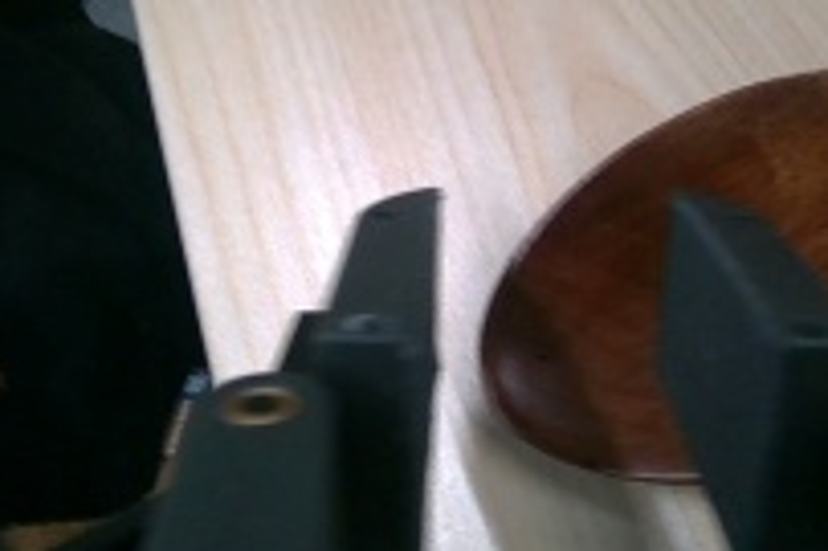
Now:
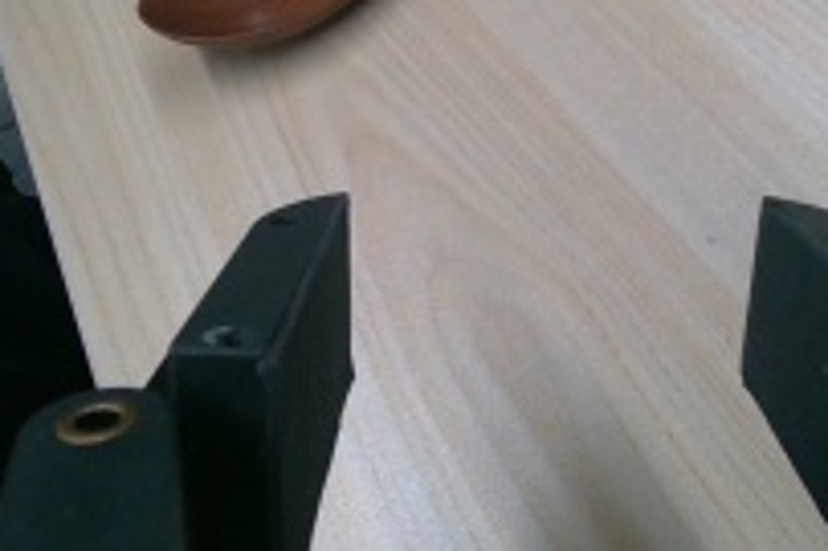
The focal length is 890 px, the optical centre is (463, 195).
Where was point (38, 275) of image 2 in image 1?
[114, 141]
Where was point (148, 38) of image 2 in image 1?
out of view
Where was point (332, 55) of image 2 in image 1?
out of view
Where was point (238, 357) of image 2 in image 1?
on the gripper
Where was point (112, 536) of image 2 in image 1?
on the gripper
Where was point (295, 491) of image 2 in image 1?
on the gripper
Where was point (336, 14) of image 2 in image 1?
out of view
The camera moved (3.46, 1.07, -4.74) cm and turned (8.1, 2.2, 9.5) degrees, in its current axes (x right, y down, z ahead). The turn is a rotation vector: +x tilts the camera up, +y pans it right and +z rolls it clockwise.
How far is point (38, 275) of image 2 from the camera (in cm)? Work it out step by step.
Match in image 1: (114, 141)
Lens distortion: small
With the camera's turn undone = (114, 141) rotated by (-8.1, -2.2, -9.5) degrees = (78, 329)
Shift in y = 329 - 275 = 54 px
Pixels from centre = 329 - 195 = 134 px
Depth = (focal length × move down - pixels from centre × move ahead) / shift = (890 × 1.07 - 134 × (-4.74)) / 54 = (952.3 - (-635.16)) / 54 = 1587.46 / 54 = 29.4 cm
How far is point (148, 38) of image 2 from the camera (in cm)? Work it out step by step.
Match in image 1: out of view, so can't triangulate
Estimated depth ≈ 22.7 cm
